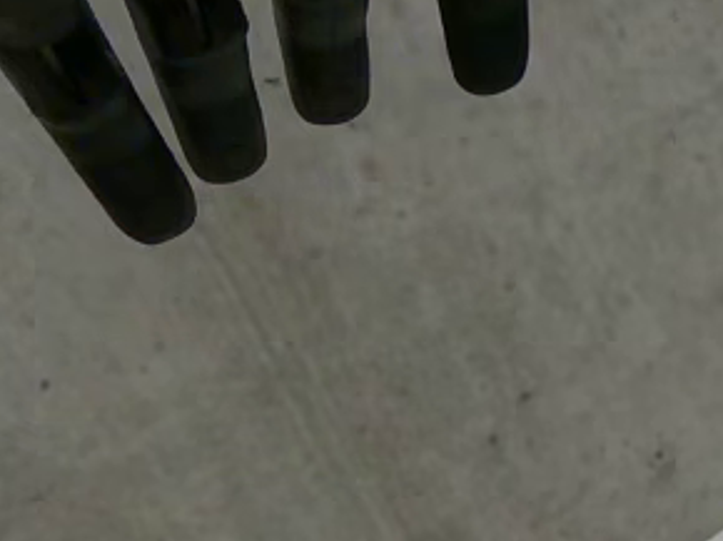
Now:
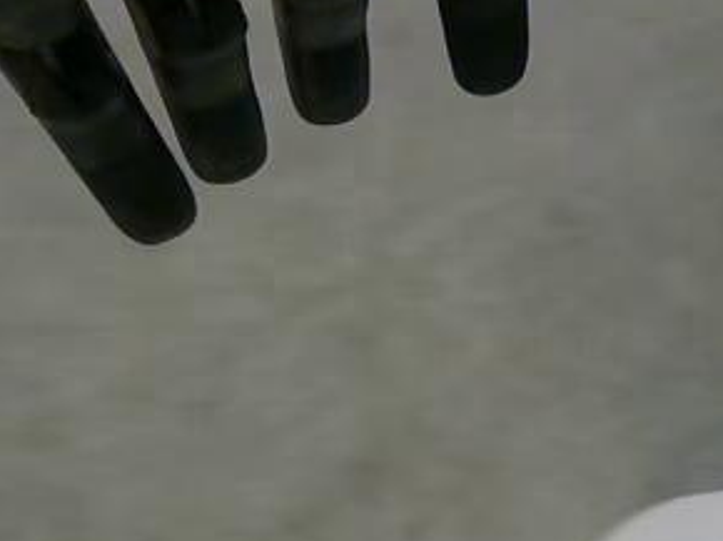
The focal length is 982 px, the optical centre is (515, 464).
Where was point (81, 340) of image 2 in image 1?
[559, 118]
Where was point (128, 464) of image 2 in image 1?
[595, 231]
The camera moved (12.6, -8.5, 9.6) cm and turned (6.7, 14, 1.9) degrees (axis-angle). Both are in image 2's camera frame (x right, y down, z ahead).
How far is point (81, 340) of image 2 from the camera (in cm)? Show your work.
Match in image 1: (559, 118)
Lens distortion: small
With the camera's turn undone = (559, 118) rotated by (-6.7, -14, -1.9) degrees = (309, 240)
Disparity in x = 309 - 81 = 228 px
Pixels from centre = 309 - 515 = -206 px
Depth = (focal length × move right - pixels from centre × move ahead) / disparity = (982 × 12.6 - (-206) × 9.6) / 228 = (12373.2 - (-1977.6)) / 228 = 14350.8 / 228 = 62.9 cm
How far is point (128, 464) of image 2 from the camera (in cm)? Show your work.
Match in image 1: (595, 231)
Lens distortion: small
With the camera's turn undone = (595, 231) rotated by (-6.7, -14, -1.9) degrees = (348, 350)
Disparity in x = 348 - 128 = 220 px
Pixels from centre = 348 - 515 = -167 px
Depth = (focal length × move right - pixels from centre × move ahead) / disparity = (982 × 12.6 - (-167) × 9.6) / 220 = (12373.2 - (-1603.2)) / 220 = 13976.4 / 220 = 63.5 cm
